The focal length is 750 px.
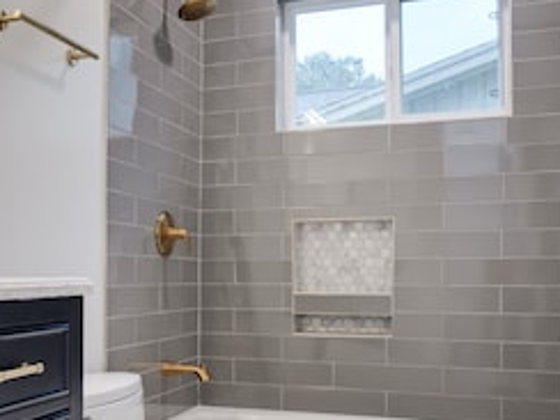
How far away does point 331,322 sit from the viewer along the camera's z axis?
3300 millimetres

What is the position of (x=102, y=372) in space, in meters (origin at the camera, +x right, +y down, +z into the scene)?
(-0.58, 0.53, 2.37)

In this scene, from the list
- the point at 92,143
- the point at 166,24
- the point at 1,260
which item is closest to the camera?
the point at 1,260

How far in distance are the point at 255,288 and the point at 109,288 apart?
965 mm

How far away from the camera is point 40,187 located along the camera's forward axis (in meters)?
2.15

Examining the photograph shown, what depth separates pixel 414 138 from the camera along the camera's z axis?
326 centimetres

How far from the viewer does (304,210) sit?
334 cm

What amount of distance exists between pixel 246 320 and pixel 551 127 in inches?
57.5

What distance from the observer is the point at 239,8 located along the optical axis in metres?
3.49

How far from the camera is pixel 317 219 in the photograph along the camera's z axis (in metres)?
3.33

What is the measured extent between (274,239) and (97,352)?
1.15 metres

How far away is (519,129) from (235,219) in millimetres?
1218

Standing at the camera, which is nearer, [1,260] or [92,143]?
[1,260]

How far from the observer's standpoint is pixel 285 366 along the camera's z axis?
10.8 ft

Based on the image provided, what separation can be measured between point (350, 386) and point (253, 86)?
139cm

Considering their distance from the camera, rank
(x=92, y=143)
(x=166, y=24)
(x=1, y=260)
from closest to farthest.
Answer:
(x=1, y=260), (x=92, y=143), (x=166, y=24)

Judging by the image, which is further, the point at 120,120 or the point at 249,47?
the point at 249,47

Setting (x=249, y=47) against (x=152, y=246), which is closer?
(x=152, y=246)

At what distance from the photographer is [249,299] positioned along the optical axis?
3361 mm

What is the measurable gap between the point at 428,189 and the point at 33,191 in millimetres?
1722

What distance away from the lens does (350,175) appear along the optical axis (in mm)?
3314

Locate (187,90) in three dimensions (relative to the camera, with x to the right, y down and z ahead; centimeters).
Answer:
(-42, -52, 332)

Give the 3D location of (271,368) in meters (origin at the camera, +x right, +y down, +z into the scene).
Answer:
(-0.04, 0.70, 3.31)
